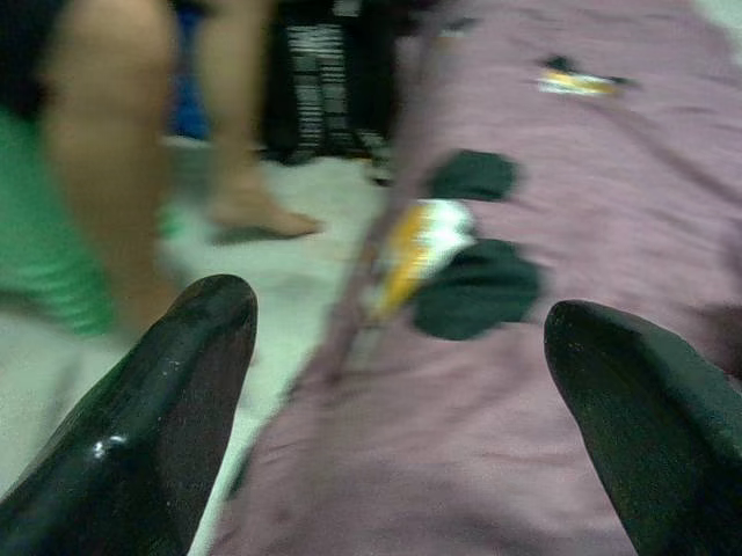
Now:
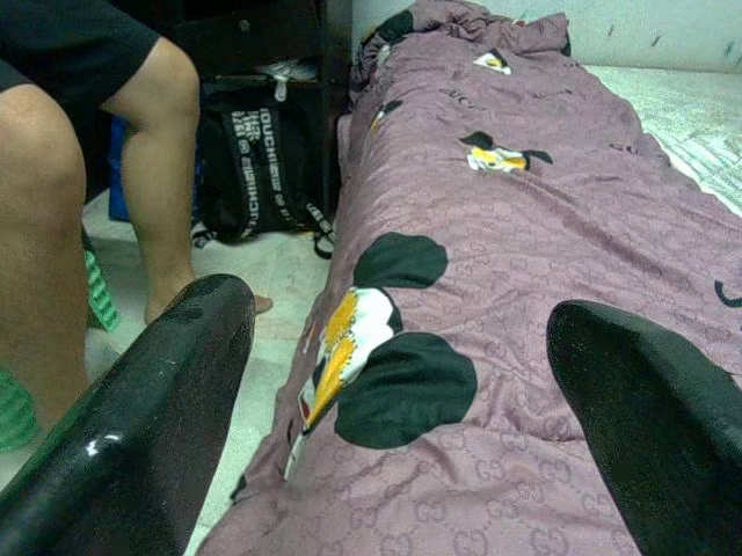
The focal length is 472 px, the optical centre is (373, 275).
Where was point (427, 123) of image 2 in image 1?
[503, 43]
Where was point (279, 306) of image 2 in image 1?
[335, 228]
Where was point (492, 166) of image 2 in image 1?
[573, 90]
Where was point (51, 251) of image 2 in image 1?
[136, 147]
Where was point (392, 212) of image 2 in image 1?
[464, 130]
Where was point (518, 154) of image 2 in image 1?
[602, 80]
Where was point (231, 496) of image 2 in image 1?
[283, 395]
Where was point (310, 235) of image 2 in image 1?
[365, 162]
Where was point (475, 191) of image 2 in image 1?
[554, 115]
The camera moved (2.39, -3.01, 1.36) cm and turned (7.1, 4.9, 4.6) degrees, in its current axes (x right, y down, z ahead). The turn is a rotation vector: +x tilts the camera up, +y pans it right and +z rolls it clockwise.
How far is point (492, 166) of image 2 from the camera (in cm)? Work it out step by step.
Match in image 1: (573, 90)
Lens distortion: small
Corrected for the turn = (573, 90) rotated by (-7.1, -4.9, -4.6) degrees = (508, 146)
Disparity in y = 146 - 166 = -20 px
Pixels from centre = 146 - 275 = -129 px
Depth = (focal length * move down - pixels from centre * move ahead) / disparity = (472 * (-3.01) - (-129) * 1.36) / (-20) = (-1420.72 - (-175.44)) / (-20) = -1245.28 / (-20) = 62.3 cm
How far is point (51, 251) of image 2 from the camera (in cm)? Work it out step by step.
Match in image 1: (136, 147)
Lens distortion: small
Corrected for the turn = (136, 147) rotated by (-7.1, -4.9, -4.6) degrees = (82, 225)
Disparity in x = 82 - 51 = 31 px
Pixels from centre = 82 - 373 = -291 px
Depth = (focal length * move right - pixels from centre * move ahead) / disparity = (472 * 2.39 - (-291) * 1.36) / 31 = (1128.08 - (-395.76)) / 31 = 1523.84 / 31 = 49.2 cm
